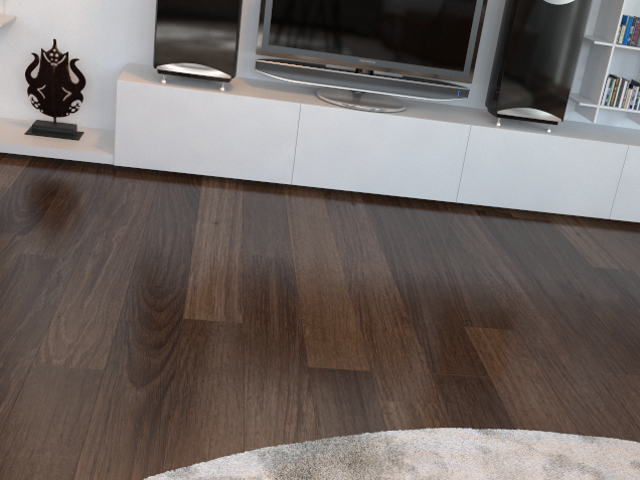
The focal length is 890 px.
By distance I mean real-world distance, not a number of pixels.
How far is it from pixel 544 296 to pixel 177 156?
4.69 feet

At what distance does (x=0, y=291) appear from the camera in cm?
226

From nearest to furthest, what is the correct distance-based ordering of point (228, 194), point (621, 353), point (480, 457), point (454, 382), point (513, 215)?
point (480, 457)
point (454, 382)
point (621, 353)
point (228, 194)
point (513, 215)

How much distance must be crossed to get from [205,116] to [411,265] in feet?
3.21

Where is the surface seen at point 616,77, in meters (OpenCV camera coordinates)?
(1.17, -0.64, 3.49)

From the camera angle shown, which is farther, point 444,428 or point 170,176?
point 170,176

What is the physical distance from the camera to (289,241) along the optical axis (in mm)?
2865

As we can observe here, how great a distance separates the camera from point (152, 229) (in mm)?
2799

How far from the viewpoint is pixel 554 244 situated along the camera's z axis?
3201 mm

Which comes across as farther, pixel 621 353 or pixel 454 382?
pixel 621 353

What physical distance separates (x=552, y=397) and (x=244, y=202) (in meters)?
1.45

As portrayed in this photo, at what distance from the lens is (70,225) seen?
2741 mm

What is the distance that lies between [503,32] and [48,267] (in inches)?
73.6

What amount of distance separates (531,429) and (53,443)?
1.00 metres

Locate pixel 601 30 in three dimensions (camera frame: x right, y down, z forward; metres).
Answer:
(1.12, -0.83, 3.54)

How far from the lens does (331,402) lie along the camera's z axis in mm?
1941

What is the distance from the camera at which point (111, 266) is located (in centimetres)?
249

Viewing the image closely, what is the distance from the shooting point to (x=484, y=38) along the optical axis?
359 centimetres

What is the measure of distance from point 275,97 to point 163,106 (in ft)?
1.31

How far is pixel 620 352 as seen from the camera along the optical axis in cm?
238

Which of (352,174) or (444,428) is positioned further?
(352,174)

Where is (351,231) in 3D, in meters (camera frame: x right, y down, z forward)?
(0.11, -0.03, 3.03)

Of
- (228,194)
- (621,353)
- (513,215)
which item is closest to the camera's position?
(621,353)
